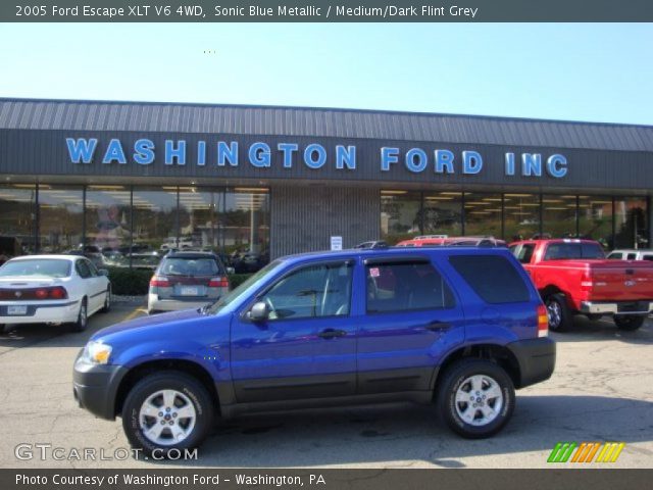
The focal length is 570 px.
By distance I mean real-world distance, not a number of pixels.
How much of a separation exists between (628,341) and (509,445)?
22.3 feet

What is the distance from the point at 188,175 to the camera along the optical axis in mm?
16078

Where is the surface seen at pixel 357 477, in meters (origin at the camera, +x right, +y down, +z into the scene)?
(0.24, 1.77, 4.35)

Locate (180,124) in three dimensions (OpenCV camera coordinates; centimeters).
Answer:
(-464, -383, 1814)

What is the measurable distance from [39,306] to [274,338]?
6.97 metres

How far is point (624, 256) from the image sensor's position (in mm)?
15062

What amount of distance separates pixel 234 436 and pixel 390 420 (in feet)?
5.20

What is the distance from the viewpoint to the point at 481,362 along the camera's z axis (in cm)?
523

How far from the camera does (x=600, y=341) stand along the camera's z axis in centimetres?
1048

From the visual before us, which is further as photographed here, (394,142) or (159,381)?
(394,142)

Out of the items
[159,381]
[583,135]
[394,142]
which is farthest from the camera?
[583,135]

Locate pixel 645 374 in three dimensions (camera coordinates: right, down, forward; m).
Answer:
(4.37, 1.77, 7.84)

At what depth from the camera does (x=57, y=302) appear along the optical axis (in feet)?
33.6

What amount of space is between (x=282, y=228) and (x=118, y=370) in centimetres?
1443

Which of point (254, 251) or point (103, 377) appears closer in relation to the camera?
point (103, 377)

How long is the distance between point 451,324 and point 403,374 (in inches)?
25.2

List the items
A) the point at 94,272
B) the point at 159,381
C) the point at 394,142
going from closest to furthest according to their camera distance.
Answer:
the point at 159,381, the point at 94,272, the point at 394,142

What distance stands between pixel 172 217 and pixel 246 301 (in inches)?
573

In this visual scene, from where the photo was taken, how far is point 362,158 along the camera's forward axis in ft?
54.6

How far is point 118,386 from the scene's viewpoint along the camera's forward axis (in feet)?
15.8

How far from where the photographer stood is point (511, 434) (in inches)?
210

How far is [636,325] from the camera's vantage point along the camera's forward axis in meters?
11.6

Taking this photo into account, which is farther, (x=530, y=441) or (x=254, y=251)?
(x=254, y=251)
